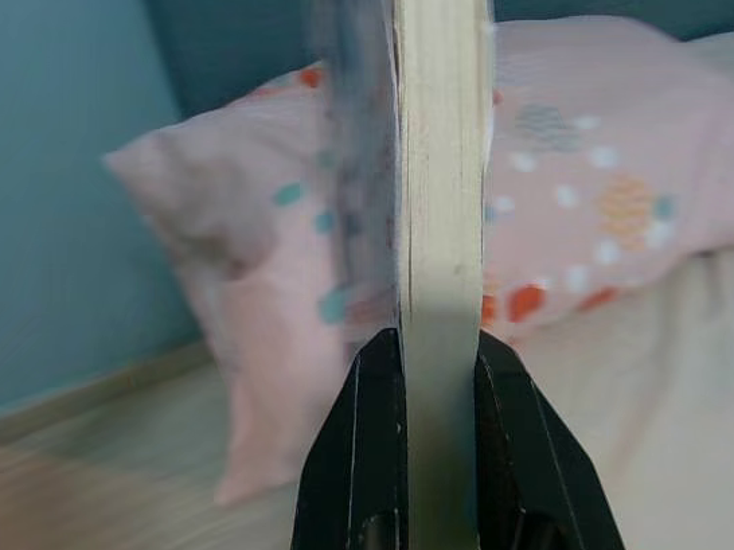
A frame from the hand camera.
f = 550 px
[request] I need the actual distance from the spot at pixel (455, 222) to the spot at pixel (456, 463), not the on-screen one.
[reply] Approximately 0.037 m
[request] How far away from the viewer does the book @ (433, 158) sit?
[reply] Approximately 0.081 m
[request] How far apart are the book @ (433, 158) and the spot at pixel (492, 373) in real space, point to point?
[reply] Approximately 0.033 m
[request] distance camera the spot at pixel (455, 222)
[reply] Approximately 0.082 m
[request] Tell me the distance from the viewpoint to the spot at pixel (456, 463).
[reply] Approximately 0.084 m
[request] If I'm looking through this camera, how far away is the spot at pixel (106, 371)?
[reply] Approximately 0.932 m
